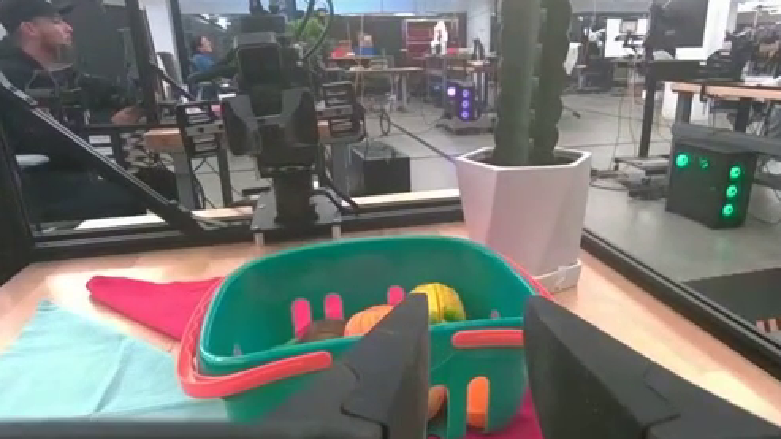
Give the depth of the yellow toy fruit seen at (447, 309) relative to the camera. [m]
0.395
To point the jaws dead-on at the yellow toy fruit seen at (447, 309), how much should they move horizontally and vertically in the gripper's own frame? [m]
right by 0.005; down by 0.132
